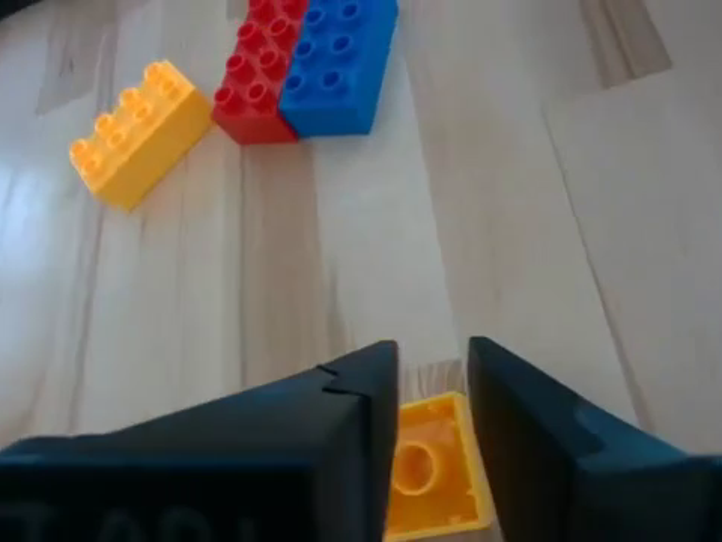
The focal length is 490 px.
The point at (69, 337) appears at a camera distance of 21.4 cm.
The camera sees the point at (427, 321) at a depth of 15.4 cm.
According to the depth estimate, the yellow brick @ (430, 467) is 13.3 cm from the camera.
